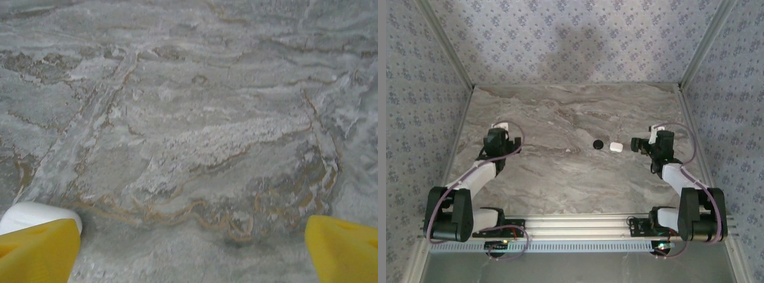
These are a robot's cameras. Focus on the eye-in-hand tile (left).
**If we only count the gripper's forward direction, how far is the case at x=32, y=211 from the fingertips?
A. 5.9 centimetres B. 4.2 centimetres C. 8.2 centimetres**
A.

**How much left-right adjustment before the fingers are lined up with the case at x=32, y=211?
A. 11.4 centimetres to the left B. 11.4 centimetres to the right**
A.

